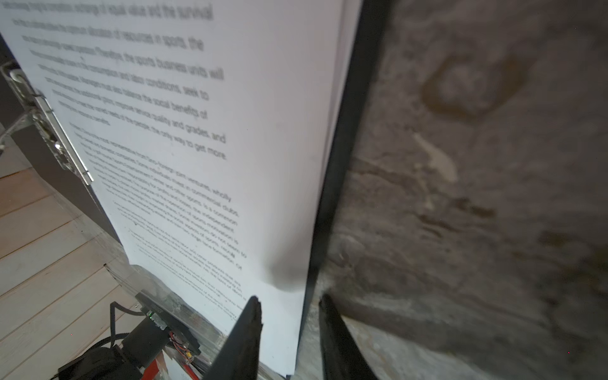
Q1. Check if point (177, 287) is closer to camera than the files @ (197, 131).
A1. no

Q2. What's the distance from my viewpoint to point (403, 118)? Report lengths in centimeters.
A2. Maybe 4.5 centimeters.

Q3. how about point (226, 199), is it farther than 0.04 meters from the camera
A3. yes

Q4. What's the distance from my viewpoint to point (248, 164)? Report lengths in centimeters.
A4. Looks like 7.2 centimeters.

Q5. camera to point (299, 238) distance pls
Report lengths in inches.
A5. The depth is 3.1 inches.

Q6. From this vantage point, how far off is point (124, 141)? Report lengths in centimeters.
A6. I'd say 10.9 centimeters.

